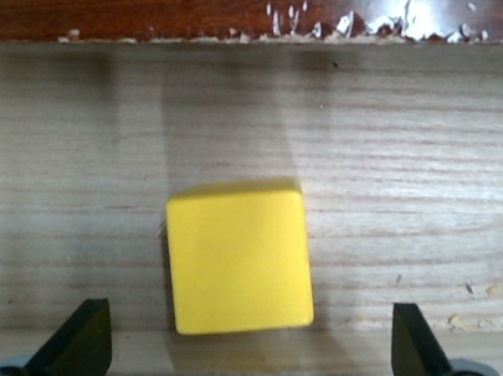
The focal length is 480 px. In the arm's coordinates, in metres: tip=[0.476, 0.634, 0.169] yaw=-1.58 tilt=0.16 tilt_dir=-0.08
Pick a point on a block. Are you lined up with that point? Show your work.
Block: pixel (241, 261)
Spot straight below the gripper: (256, 309)
Offset right in the picture ~ -0.005 m
Offset up in the picture ~ 0.017 m
Picture right, in the arm's axes = (cos(yaw), sin(yaw)) = (cos(-1.58), sin(-1.58)) = (-0.009, -1.000)
Picture up, in the arm's axes = (-sin(yaw), cos(yaw)) = (1.000, -0.009)
Move = offset right * picture right + offset up * picture up = -0.005 * (-0.009, -1.000) + 0.017 * (1.000, -0.009) = (0.017, 0.005) m
Target = tip + move = (0.476, 0.634) + (0.017, 0.005) = (0.493, 0.639) m
Length of the move = sqrt(0.017**2 + 0.005**2) = 0.018 m
Lined up (within 0.02 m)? 0.018 < 0.02, so yes
